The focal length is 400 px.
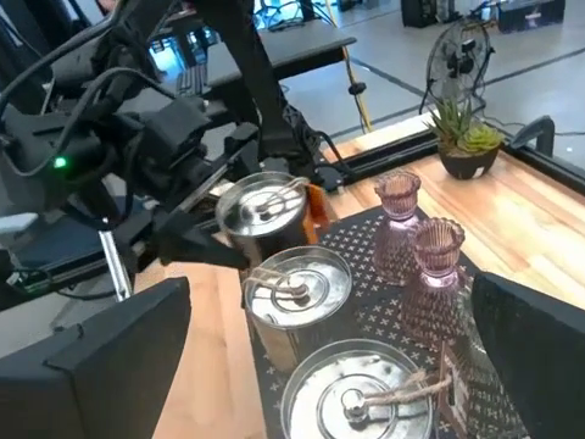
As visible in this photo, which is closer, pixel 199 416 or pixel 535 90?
pixel 199 416

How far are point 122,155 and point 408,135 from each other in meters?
0.652

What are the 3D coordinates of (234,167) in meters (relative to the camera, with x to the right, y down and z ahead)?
(-0.057, -0.051, 0.392)

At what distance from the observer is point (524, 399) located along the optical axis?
0.085 metres

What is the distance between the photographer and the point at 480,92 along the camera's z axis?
3.022 meters

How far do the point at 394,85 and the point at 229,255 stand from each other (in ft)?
11.912

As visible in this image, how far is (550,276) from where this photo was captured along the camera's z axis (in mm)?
492

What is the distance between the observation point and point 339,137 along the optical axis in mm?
3005

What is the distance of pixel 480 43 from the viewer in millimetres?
2687

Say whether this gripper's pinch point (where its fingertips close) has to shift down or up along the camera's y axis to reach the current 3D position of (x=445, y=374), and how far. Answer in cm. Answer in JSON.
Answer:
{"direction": "down", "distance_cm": 5.9}

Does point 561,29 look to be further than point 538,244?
Yes

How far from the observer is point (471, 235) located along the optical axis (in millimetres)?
585

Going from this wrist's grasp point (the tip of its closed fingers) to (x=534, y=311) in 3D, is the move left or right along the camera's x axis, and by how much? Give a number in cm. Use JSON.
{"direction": "right", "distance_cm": 3.9}

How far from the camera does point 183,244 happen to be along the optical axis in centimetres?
33.8

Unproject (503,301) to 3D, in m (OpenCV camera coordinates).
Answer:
(0.050, 0.019, 0.091)

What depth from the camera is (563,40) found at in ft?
11.241

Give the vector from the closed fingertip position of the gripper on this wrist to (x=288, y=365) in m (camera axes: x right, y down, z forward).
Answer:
(-0.015, 0.085, 0.173)

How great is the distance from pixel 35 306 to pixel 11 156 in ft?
7.547

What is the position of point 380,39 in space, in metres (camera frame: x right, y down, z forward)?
(1.125, -2.291, 5.003)

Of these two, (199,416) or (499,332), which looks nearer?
(499,332)

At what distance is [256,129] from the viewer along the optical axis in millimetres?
405

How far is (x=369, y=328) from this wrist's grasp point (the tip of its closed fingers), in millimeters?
250

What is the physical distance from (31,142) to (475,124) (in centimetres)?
65.1

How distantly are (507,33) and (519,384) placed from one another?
190.66 inches

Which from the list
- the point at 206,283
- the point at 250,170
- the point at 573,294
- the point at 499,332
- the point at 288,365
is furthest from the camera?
the point at 206,283

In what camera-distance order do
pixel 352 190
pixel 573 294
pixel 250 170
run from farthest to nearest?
pixel 352 190, pixel 573 294, pixel 250 170

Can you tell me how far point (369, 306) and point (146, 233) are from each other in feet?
0.670
